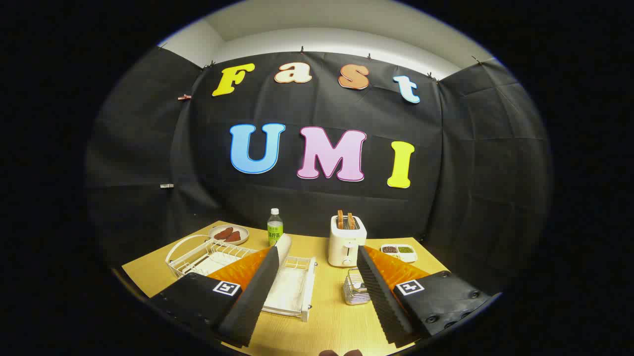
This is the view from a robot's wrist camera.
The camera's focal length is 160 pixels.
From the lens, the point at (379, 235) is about 0.860 metres away.
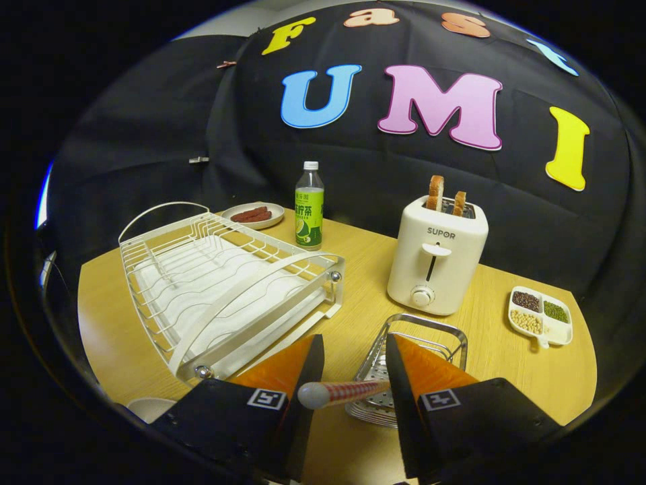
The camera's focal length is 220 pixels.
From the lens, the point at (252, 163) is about 0.841 metres away.
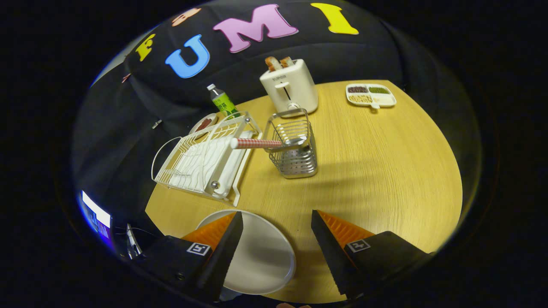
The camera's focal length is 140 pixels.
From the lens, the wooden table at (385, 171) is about 0.186 metres away.
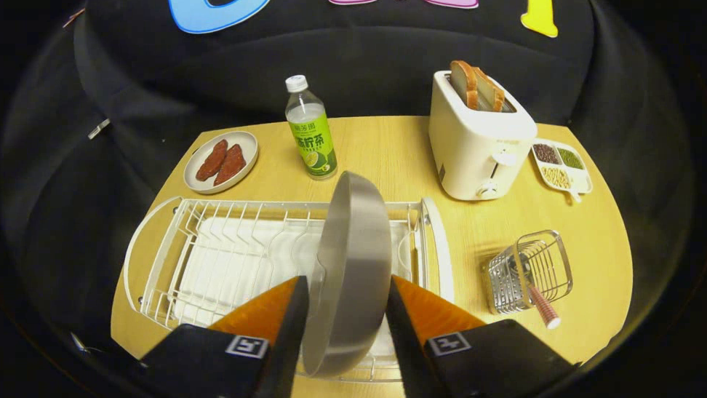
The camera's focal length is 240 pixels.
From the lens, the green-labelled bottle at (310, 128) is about 0.324 metres away.
